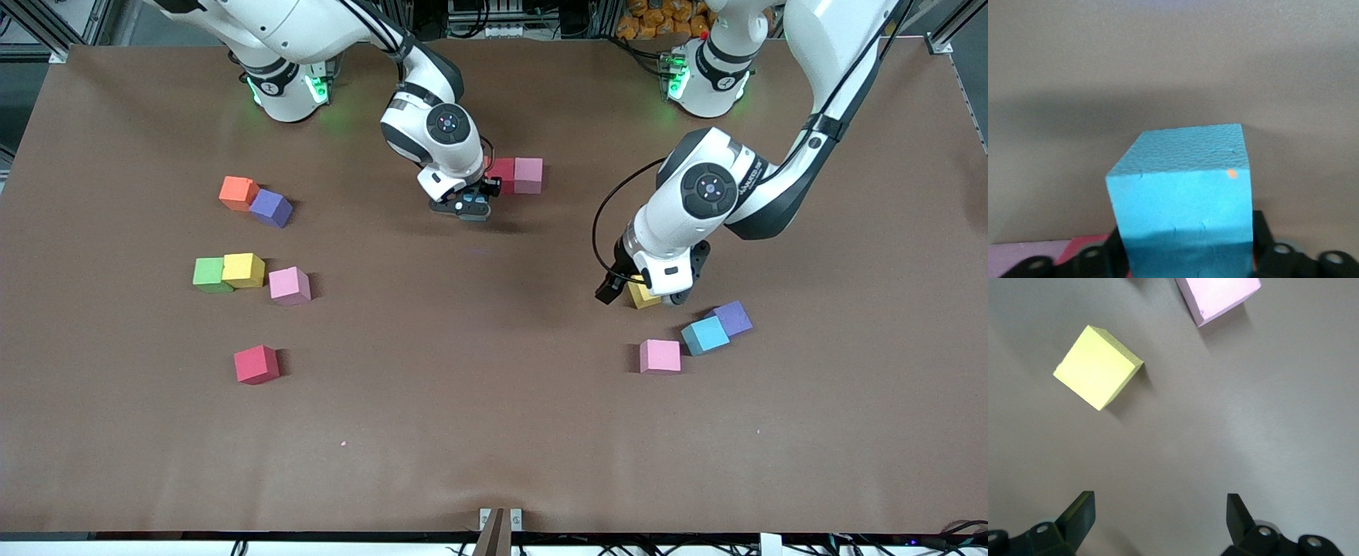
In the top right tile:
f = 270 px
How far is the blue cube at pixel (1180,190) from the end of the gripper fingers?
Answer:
64 millimeters
